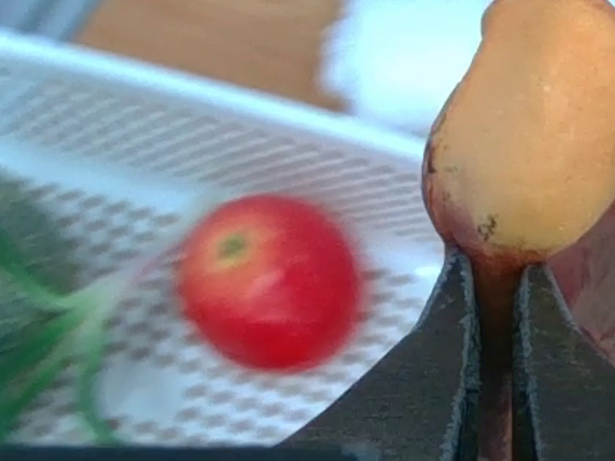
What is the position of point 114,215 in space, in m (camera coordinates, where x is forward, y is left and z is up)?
(0.498, 0.091, 0.008)

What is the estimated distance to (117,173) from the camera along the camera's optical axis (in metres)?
0.501

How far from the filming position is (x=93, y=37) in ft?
1.757

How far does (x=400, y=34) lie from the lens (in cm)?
46.3

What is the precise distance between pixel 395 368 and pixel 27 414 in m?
0.321

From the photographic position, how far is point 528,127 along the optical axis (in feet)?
0.399

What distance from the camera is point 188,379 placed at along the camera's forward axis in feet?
1.546

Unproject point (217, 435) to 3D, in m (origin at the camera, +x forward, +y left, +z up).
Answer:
(0.462, 0.038, -0.092)

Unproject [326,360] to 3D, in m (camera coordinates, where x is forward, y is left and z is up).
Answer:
(0.427, -0.010, -0.055)

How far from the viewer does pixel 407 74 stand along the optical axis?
456 mm

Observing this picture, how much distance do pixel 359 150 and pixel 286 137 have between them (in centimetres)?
3.2

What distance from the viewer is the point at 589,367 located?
0.096 m

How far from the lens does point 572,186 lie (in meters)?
0.123

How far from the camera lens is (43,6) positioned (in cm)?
54.5

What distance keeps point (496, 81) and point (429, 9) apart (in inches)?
14.18
